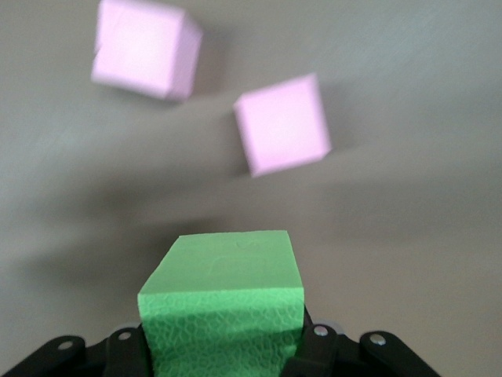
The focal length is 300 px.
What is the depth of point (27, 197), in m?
0.336
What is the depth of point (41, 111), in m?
0.313
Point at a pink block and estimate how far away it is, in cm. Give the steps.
Pixel: (147, 41)
Opposite edges: (96, 39), (197, 57)
Apparent span = √((197 − 96)² + (57 − 39)²) = 103 px
Actual span ≈ 8.5 cm
Distance from the camera = focal length × actual span ÷ apparent span = 300 × 8.5 ÷ 103 = 24.8 cm
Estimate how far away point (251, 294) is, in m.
0.111
